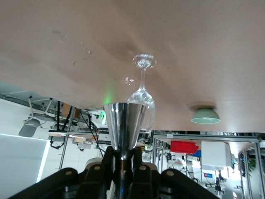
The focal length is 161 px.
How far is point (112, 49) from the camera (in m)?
0.416
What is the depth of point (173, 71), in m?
0.497
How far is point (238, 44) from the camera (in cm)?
35.4
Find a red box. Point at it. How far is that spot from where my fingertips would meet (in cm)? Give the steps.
Where the fingertips would meet: pixel (123, 161), depth ~ 16.4 cm
Red box: pixel (184, 147), depth ~ 231.1 cm
Forward = object depth - fingertip depth = 231.1 - 16.4 = 214.7 cm
Right of the fingertips ~ 74.8 cm
Down from the fingertips ~ 59.7 cm
Distance = sqrt(forward**2 + right**2 + down**2) = sqrt(214.7**2 + 74.8**2 + 59.7**2) = 235.1 cm
